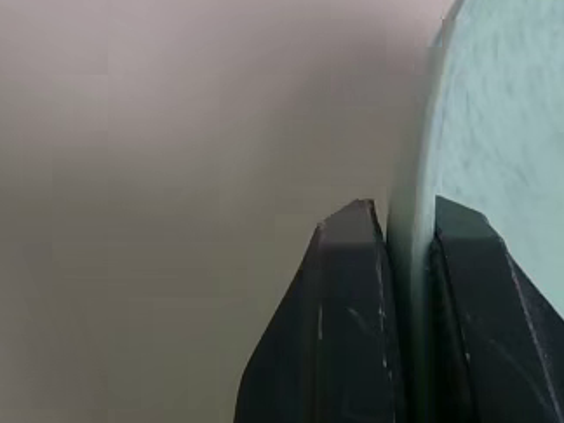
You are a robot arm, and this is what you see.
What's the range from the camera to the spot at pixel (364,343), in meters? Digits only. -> 0.067
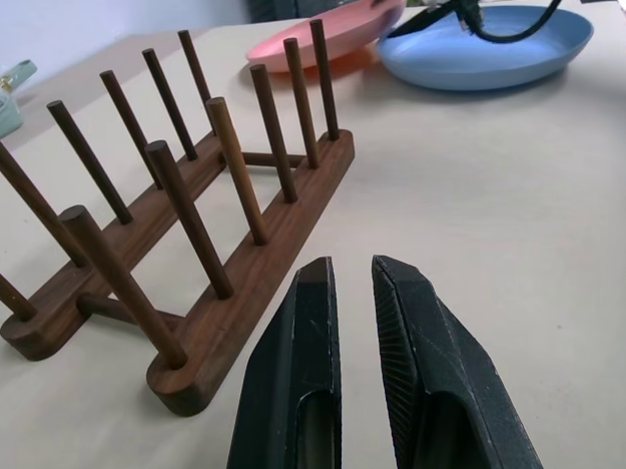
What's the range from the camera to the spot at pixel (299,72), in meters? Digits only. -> 0.229
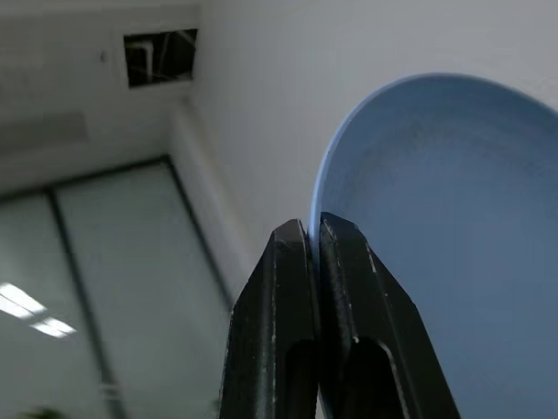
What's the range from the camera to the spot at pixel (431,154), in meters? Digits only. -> 0.149
